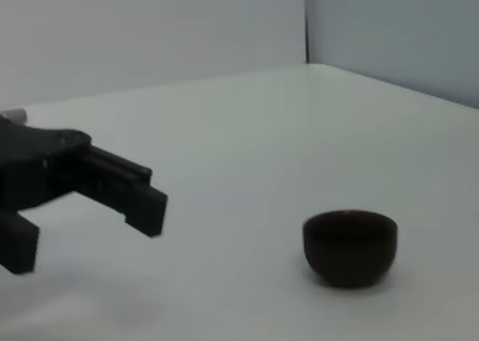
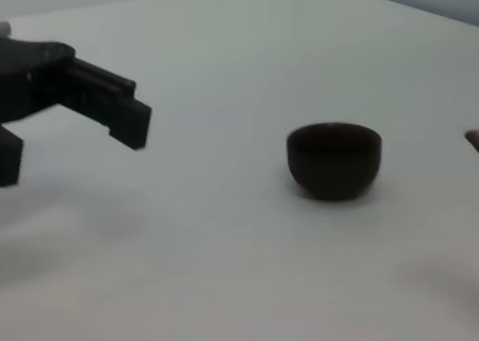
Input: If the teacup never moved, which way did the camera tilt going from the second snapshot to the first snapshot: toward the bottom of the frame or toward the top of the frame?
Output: toward the top of the frame
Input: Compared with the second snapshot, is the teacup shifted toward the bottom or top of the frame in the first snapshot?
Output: bottom
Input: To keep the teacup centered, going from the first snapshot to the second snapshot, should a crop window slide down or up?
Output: up
